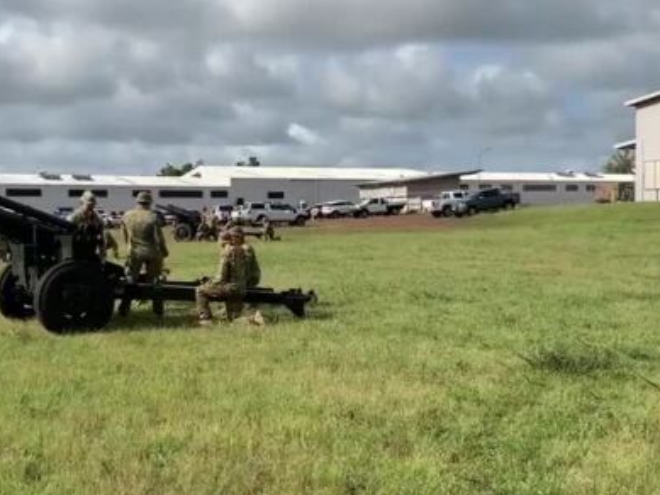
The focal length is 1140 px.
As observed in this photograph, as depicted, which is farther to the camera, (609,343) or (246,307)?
(246,307)

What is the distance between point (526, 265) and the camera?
81.5 ft

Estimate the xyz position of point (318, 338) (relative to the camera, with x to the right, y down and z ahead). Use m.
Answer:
(-0.12, 0.91, 11.46)

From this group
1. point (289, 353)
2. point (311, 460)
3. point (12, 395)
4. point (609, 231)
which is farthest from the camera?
point (609, 231)

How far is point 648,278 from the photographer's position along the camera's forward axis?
20.5m

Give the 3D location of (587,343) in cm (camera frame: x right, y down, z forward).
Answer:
(251, 93, 1116)

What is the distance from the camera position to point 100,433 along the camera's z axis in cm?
688

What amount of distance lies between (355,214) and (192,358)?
6706cm

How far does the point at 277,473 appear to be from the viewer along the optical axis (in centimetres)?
591

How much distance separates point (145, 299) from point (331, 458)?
698 centimetres

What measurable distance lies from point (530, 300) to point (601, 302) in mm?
948

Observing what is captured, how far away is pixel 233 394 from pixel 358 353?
235cm

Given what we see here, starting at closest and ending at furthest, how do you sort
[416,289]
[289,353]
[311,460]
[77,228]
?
[311,460] → [289,353] → [77,228] → [416,289]

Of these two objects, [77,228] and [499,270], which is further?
[499,270]

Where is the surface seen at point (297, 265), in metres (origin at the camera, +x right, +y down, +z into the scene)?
(-0.71, 0.39, 25.10)

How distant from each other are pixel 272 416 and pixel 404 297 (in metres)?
8.83

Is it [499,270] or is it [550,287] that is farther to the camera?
[499,270]

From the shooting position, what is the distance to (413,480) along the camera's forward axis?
5765mm

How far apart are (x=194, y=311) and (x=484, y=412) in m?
7.34

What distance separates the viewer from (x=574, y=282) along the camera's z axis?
64.0ft

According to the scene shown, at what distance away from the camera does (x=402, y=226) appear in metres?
54.9

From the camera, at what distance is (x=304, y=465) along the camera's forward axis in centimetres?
606

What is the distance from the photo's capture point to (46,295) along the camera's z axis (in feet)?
39.1
